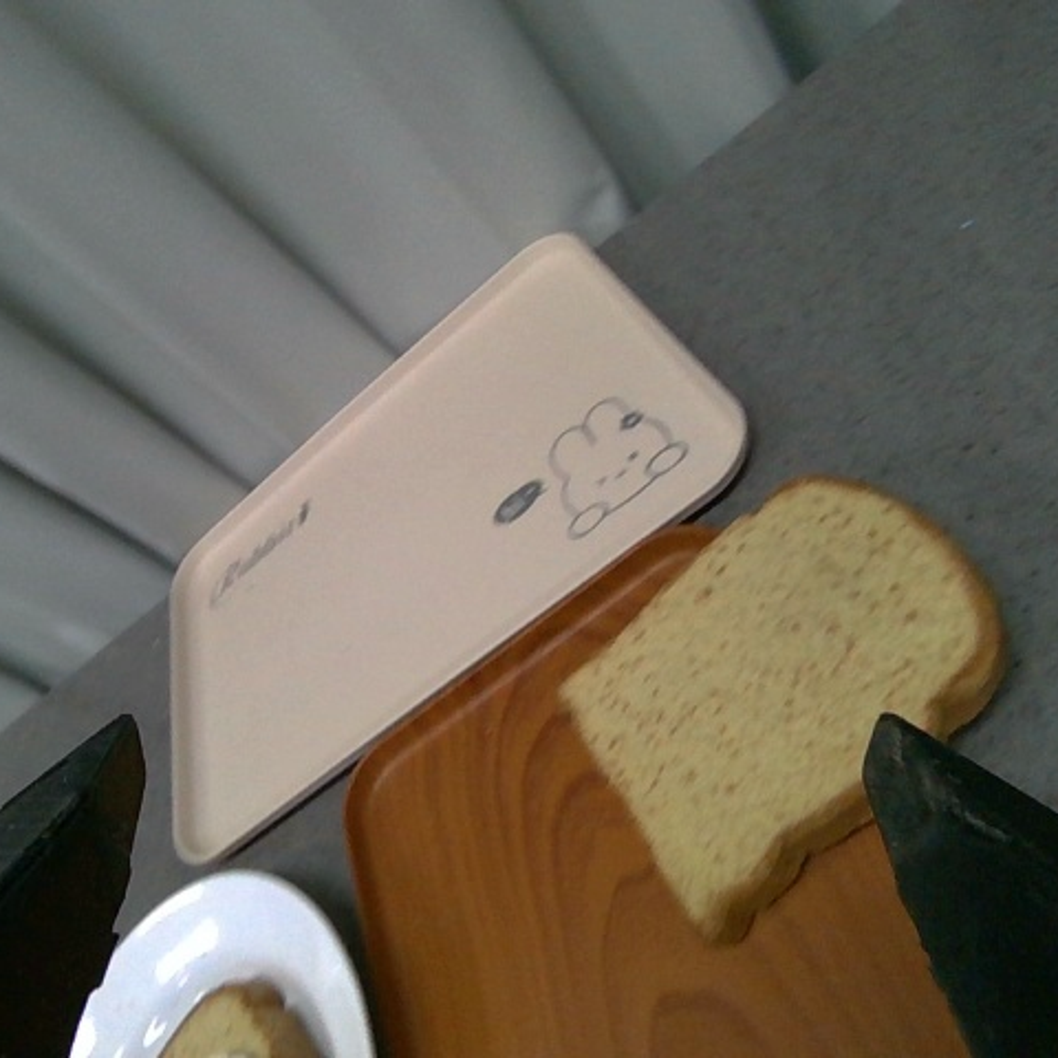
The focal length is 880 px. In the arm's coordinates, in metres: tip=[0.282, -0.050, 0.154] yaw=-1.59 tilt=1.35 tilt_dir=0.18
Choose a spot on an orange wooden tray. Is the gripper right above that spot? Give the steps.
Orange wooden tray: at (527, 935)
Spot straight below the gripper: below the image
Gap right in the image ~ -0.147 m
Gap up in the image ~ 0.066 m
Image right, in the arm's axes = (cos(yaw), sin(yaw)) = (cos(-1.59), sin(-1.59)) = (-0.019, -1.000)
Image up, in the arm's axes = (-sin(yaw), cos(yaw)) = (1.000, -0.019)
Move = gap right * image right + gap up * image up = -0.147 * (-0.019, -1.000) + 0.066 * (1.000, -0.019) = (0.069, 0.146) m
Goal = tip + move = (0.282, -0.050) + (0.069, 0.146) = (0.351, 0.096) m
Distance to move = sqrt(0.069**2 + 0.146**2) = 0.161 m
Lined up (within 0.02 m)? 0.161 >= 0.02, so no
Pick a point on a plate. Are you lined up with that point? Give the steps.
Plate: at (239, 924)
Spot straight below the gripper: below the image
Gap right in the image ~ -0.288 m
Gap up in the image ~ 0.093 m
Image right, in the arm's axes = (cos(yaw), sin(yaw)) = (cos(-1.59), sin(-1.59)) = (-0.019, -1.000)
Image up, in the arm's axes = (-sin(yaw), cos(yaw)) = (1.000, -0.019)
Move = gap right * image right + gap up * image up = -0.288 * (-0.019, -1.000) + 0.093 * (1.000, -0.019) = (0.098, 0.286) m
Goal = tip + move = (0.282, -0.050) + (0.098, 0.286) = (0.380, 0.236) m
Distance to move = sqrt(0.098**2 + 0.286**2) = 0.302 m
Lined up (within 0.02 m)? 0.302 >= 0.02, so no
